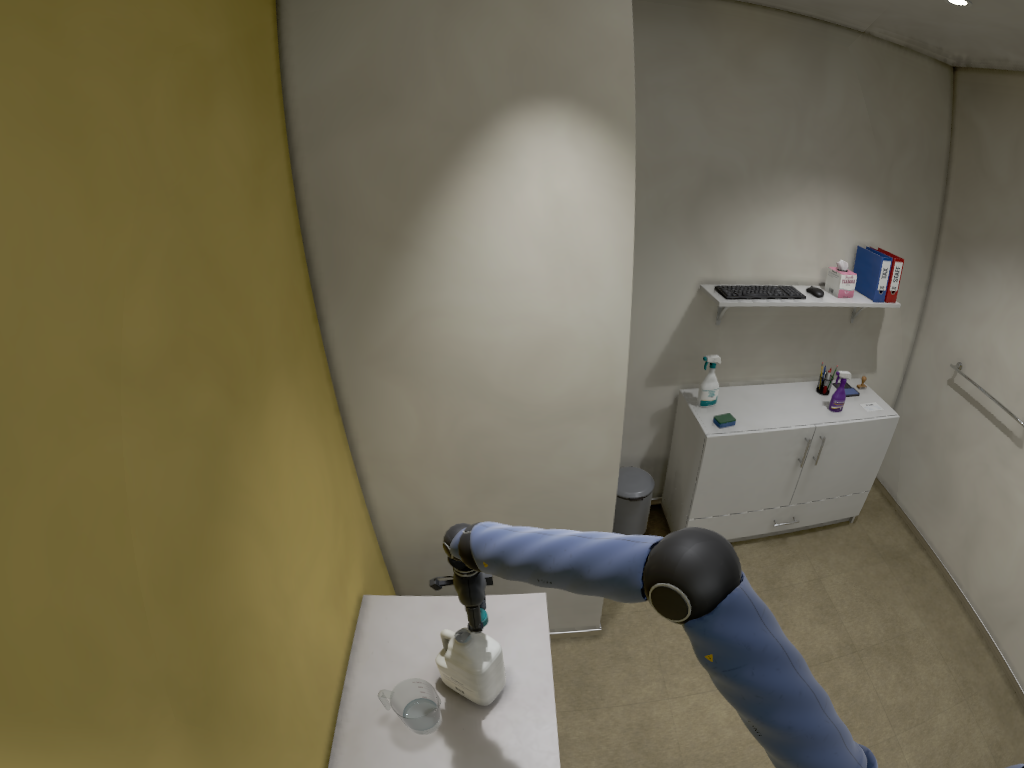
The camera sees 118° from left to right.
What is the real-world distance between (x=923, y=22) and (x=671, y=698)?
301.9 centimetres

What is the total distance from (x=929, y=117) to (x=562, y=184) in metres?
2.33

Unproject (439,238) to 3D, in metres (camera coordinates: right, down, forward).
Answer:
(-0.185, -0.372, 1.226)

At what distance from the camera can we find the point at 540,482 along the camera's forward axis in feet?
5.34

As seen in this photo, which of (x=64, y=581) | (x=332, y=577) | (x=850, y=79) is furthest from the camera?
(x=850, y=79)

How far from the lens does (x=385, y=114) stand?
1.06 metres

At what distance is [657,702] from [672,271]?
191.7cm

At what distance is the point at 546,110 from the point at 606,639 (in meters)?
2.13

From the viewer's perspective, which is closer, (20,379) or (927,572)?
(20,379)

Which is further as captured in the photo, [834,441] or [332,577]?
[834,441]

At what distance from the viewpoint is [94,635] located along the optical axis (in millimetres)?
412

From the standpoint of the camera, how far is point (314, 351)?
50.89 inches

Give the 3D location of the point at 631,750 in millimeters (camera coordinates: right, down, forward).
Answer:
(478, 1466, 1577)

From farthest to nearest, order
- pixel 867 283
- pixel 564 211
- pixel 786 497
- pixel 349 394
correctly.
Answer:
pixel 786 497 > pixel 867 283 > pixel 349 394 > pixel 564 211

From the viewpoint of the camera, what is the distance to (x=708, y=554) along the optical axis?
19.51 inches

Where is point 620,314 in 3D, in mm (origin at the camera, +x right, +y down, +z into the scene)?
(299, -191, 1339)

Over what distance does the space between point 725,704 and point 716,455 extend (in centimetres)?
114.0

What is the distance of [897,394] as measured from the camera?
99.65 inches

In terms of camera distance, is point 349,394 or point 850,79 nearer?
point 349,394

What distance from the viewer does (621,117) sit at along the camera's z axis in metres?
1.08

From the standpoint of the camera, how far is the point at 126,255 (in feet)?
1.79

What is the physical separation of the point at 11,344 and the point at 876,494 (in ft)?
12.69

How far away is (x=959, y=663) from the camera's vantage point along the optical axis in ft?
4.91
